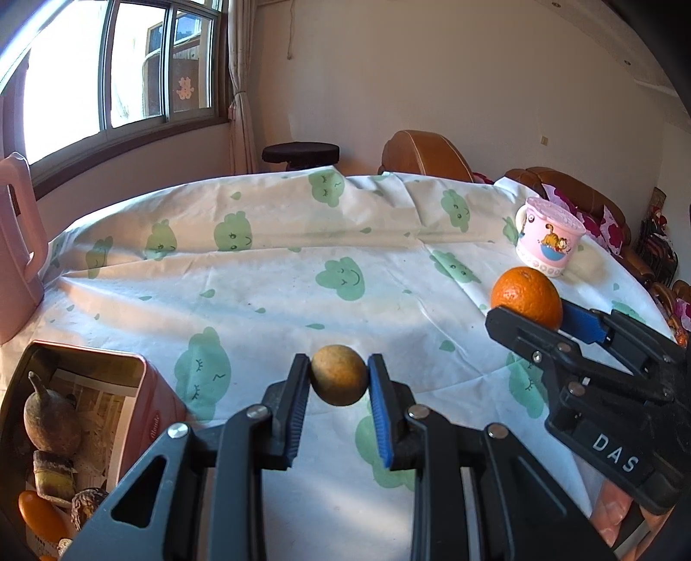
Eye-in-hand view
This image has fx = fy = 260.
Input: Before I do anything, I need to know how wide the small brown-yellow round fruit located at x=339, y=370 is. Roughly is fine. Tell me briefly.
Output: In reality, the small brown-yellow round fruit located at x=339, y=370 is 2cm wide.
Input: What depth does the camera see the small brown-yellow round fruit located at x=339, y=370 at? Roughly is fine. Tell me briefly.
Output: The camera is separated from the small brown-yellow round fruit located at x=339, y=370 by 10cm.
